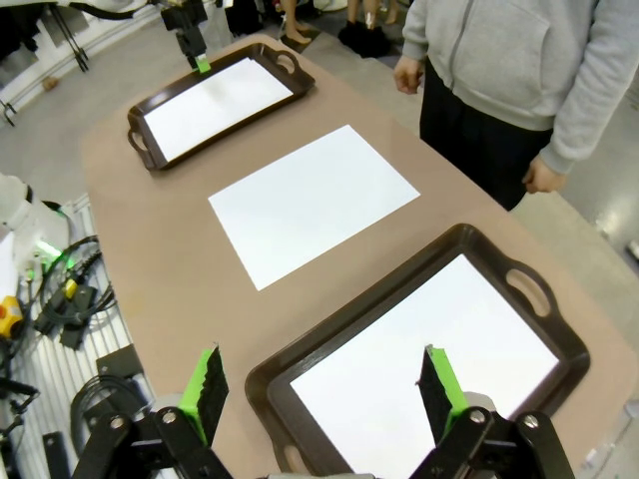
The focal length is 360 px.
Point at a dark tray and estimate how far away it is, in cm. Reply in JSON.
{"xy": [290, 423], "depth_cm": 40.9}
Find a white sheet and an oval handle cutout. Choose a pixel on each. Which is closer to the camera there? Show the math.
White sheet: at (322, 194), depth ~ 58.1 cm
Oval handle cutout: at (517, 278), depth ~ 45.7 cm
Compare the depths: 45.7 < 58.1
Closer to the camera: oval handle cutout
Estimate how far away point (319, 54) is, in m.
2.346
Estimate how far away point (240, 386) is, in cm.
44.6
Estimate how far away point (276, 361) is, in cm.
45.3
